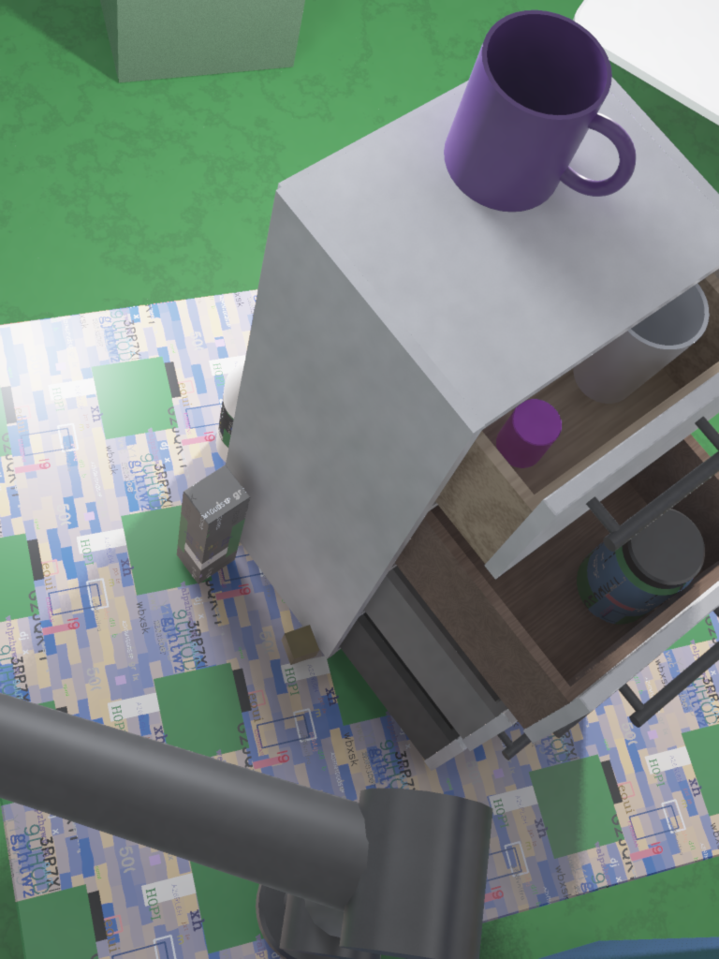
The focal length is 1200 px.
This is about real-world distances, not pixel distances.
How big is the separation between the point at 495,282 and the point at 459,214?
51 mm

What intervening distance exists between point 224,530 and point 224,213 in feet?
4.459

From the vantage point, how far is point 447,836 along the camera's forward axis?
0.705 metres

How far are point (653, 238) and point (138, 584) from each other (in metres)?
0.667

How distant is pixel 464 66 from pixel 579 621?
190.1 cm

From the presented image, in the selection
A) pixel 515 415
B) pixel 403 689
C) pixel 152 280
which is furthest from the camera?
pixel 152 280

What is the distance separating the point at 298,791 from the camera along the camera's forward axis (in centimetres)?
74.8

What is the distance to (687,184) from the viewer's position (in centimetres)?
79.3

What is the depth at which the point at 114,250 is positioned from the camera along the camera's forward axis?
2274 mm

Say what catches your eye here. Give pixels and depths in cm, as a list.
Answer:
- cylinder (529, 433): 81.6 cm
- block (300, 644): 120.1 cm

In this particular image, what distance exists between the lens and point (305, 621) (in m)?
1.217

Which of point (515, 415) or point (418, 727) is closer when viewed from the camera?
point (515, 415)

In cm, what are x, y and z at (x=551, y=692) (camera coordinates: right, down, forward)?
(13.6, 15.1, 85.1)

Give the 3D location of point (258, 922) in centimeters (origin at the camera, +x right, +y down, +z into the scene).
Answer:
(-9.3, 41.2, 111.4)

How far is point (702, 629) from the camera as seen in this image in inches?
51.68

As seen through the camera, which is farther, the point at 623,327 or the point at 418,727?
the point at 418,727

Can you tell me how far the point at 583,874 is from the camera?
1.194 meters

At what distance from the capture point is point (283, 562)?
3.829 ft
